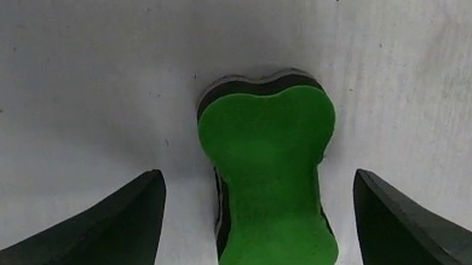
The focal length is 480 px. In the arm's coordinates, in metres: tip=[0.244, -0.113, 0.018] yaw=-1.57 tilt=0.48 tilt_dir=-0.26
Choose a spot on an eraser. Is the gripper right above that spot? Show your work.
Eraser: at (270, 191)
Where the gripper would land: (258, 180)
Offset right in the image ≈ 0.003 m
Offset up in the image ≈ 0.001 m
Image right, in the arm's axes = (cos(yaw), sin(yaw)) = (cos(-1.57), sin(-1.57)) = (0.001, -1.000)
Image up, in the arm's axes = (-sin(yaw), cos(yaw)) = (1.000, 0.001)
Move = offset right × image right + offset up × image up = 0.003 × (0.001, -1.000) + 0.001 × (1.000, 0.001) = (0.001, -0.003) m
Goal = tip + move = (0.244, -0.113) + (0.001, -0.003) = (0.245, -0.116) m
Length of the move = √(0.001² + (-0.003)²) = 0.003 m
Lined up (within 0.02 m)? 0.003 < 0.02, so yes
